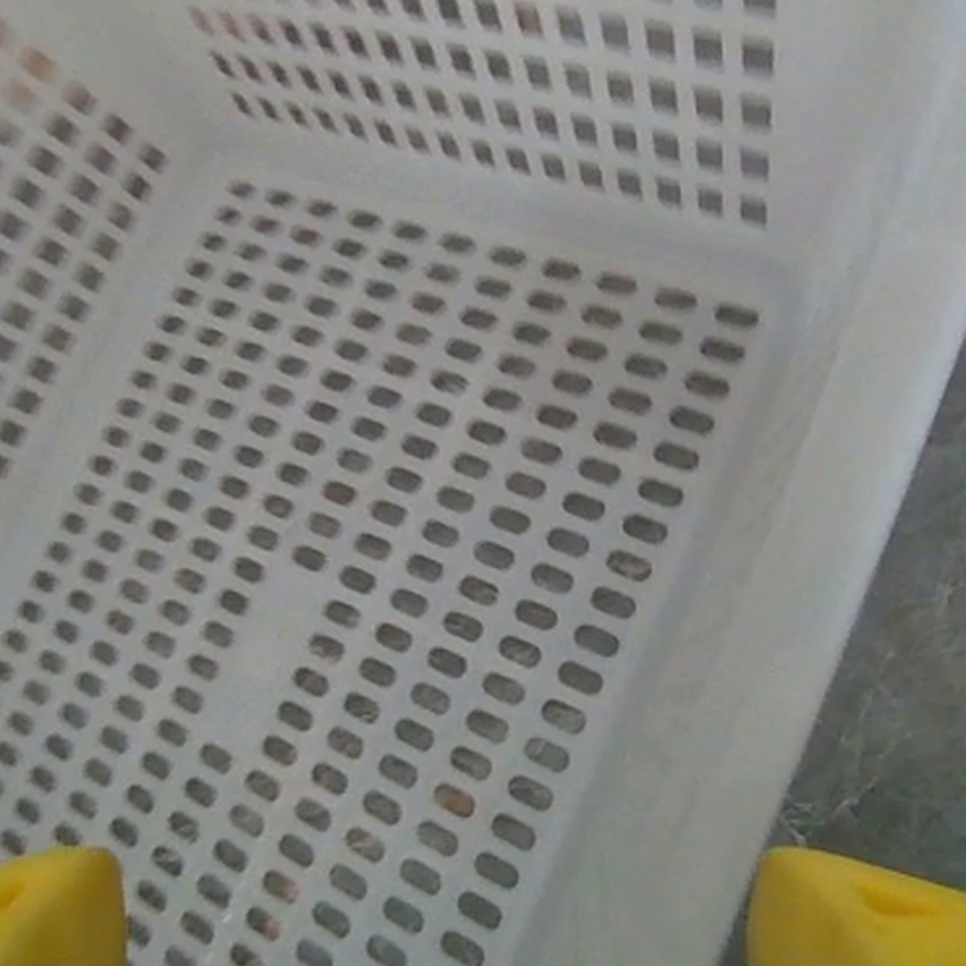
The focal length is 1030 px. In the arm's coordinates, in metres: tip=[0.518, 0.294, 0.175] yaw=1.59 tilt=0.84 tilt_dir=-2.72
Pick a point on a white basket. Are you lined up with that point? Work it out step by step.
White basket: pixel (270, 396)
Where the gripper would land if it went straight down: (591, 877)
Gap right in the image ~ -0.112 m
Gap up in the image ~ 0.125 m
Image right, in the arm's axes = (cos(yaw), sin(yaw)) = (cos(1.59), sin(1.59)) = (-0.019, 1.000)
Image up, in the arm's axes = (-sin(yaw), cos(yaw)) = (-1.000, -0.019)
Move = gap right * image right + gap up * image up = -0.112 * (-0.019, 1.000) + 0.125 * (-1.000, -0.019) = (-0.123, -0.114) m
Target = tip + move = (0.518, 0.294) + (-0.123, -0.114) = (0.395, 0.180) m
Length of the move = sqrt((-0.123)**2 + (-0.114)**2) = 0.168 m
Lined up (within 0.02 m)? 0.168 >= 0.02, so no
